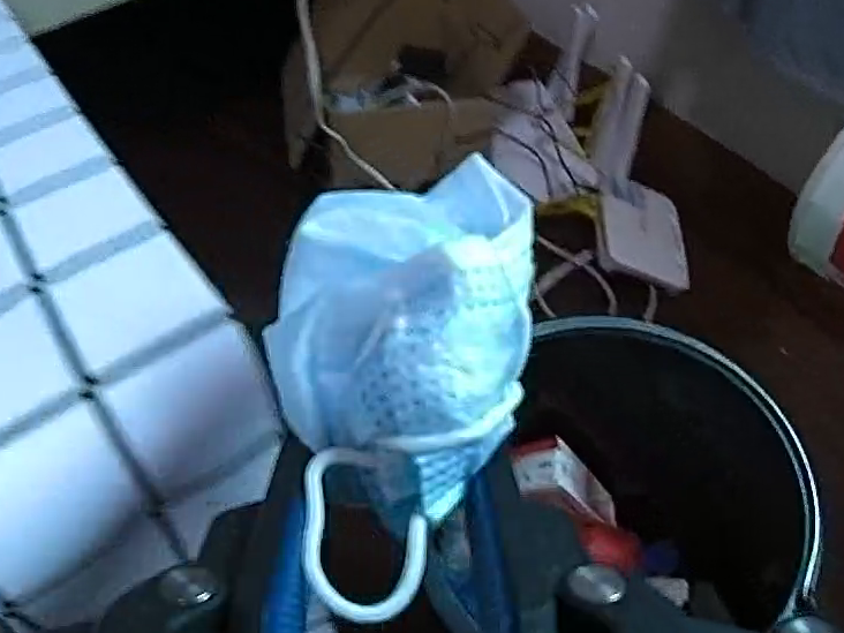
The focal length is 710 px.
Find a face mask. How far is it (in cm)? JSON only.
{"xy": [399, 343], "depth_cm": 9.8}
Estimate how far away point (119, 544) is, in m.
0.155
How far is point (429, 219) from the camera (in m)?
0.112
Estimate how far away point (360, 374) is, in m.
0.099
